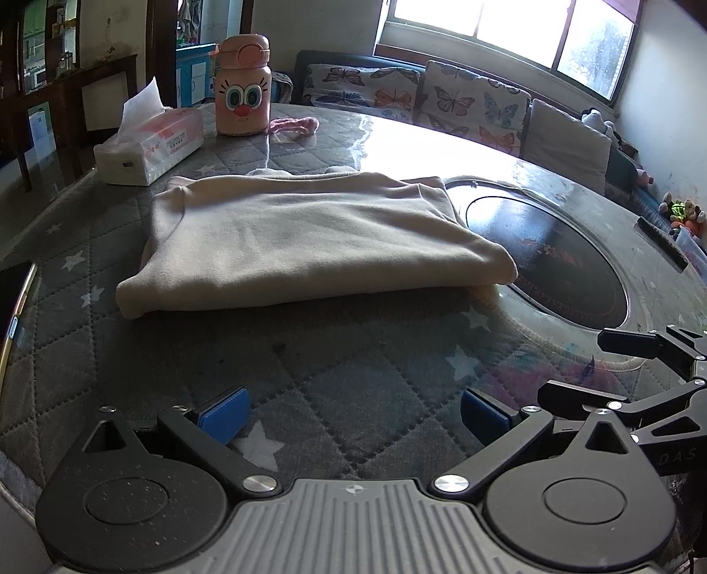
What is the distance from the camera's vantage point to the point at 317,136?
16.80 inches

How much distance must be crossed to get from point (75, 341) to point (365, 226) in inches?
8.79

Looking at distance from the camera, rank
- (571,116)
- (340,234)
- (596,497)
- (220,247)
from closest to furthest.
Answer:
(596,497)
(220,247)
(340,234)
(571,116)

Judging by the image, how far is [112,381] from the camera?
0.148 meters

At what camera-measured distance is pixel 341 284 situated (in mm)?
200

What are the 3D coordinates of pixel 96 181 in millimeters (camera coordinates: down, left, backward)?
(-159, 322, -288)

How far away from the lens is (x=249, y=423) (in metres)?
0.151

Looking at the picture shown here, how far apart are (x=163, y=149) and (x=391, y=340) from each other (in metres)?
0.317

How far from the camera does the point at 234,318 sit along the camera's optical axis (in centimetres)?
19.2

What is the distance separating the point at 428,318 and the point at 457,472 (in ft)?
0.518

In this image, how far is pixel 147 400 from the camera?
146 millimetres

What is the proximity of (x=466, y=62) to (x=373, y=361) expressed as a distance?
2651 millimetres

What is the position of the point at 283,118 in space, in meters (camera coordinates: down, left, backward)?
(-0.296, 0.113, -0.440)

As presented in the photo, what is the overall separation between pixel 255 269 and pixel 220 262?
0.024 m

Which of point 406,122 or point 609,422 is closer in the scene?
point 609,422

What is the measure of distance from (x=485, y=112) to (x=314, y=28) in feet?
3.676

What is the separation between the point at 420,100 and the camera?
149.8cm

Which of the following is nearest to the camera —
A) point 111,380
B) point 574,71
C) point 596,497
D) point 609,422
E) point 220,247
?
point 596,497

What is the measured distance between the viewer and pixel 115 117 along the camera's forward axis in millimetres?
1764

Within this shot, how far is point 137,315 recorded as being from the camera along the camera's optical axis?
6.64 inches

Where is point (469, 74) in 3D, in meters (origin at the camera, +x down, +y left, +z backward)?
(-1.264, -0.605, -1.361)

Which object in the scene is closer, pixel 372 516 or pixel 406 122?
pixel 372 516
